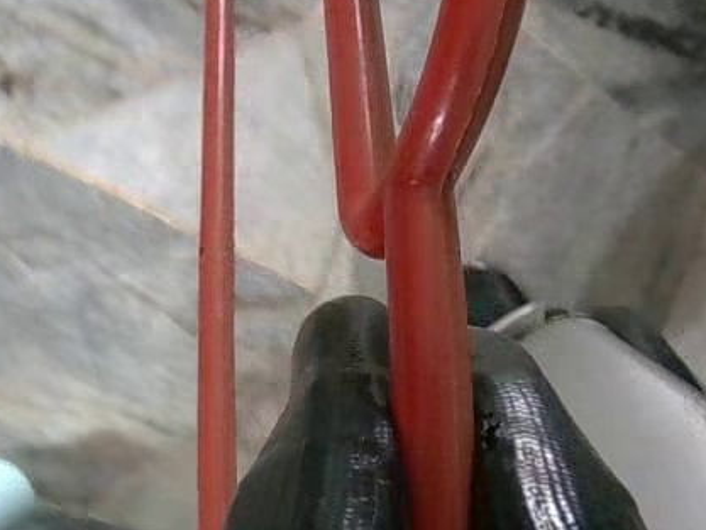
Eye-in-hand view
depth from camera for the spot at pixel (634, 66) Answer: About 60.1 centimetres
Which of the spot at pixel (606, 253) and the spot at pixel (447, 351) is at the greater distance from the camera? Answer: The spot at pixel (606, 253)
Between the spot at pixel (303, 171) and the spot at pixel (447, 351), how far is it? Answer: About 57.5 centimetres
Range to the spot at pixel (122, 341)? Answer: About 65.7 centimetres
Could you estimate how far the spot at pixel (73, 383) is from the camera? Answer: About 66.7 centimetres
